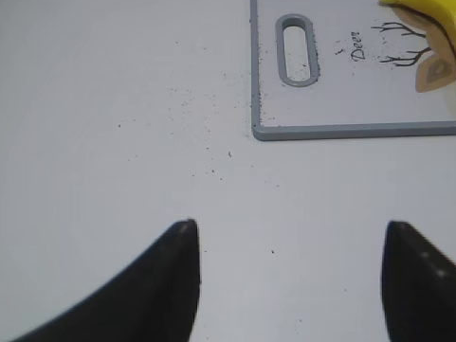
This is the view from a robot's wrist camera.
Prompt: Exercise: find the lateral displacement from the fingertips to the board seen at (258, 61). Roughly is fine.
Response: Around 3 cm left.

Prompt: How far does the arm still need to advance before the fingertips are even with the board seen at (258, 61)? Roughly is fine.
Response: 37 cm or so.

